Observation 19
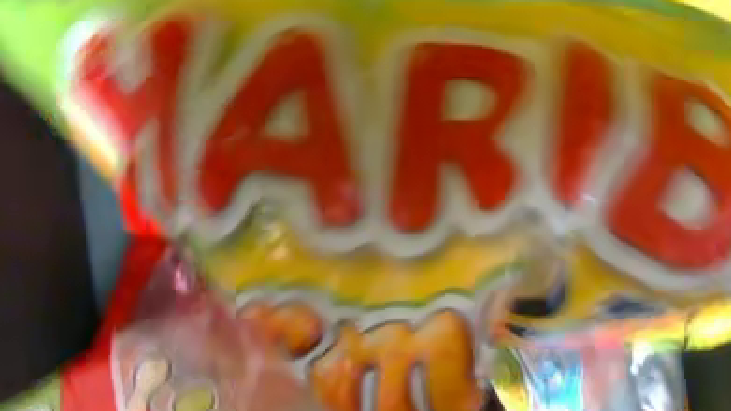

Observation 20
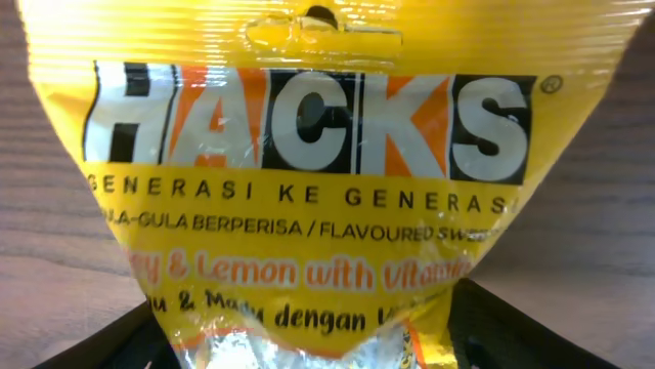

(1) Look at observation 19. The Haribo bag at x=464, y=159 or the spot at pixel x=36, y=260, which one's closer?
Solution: The Haribo bag at x=464, y=159
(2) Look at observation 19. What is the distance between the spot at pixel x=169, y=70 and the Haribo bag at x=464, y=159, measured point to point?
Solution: 39 millimeters
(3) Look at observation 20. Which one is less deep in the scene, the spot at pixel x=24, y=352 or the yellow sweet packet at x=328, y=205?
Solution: The yellow sweet packet at x=328, y=205
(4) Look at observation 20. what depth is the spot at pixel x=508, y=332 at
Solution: 66 millimeters
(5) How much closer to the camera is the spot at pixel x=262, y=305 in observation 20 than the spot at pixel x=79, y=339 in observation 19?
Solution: 133 millimeters
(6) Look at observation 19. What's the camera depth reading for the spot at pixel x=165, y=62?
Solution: 79 millimeters
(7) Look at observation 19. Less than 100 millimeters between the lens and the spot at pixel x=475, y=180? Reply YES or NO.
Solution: YES
